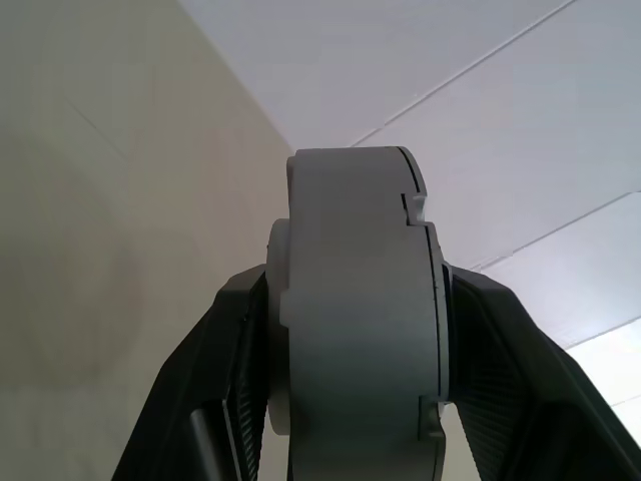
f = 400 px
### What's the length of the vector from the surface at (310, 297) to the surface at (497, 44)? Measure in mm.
Approximately 642mm

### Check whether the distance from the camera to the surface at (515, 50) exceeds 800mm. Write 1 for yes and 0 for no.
0

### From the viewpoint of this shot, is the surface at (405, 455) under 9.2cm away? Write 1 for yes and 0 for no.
1

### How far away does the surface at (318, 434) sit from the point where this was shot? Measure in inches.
Approximately 2.8in

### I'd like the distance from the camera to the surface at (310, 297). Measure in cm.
Approximately 7.2cm

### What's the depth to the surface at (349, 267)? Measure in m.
Approximately 0.075m

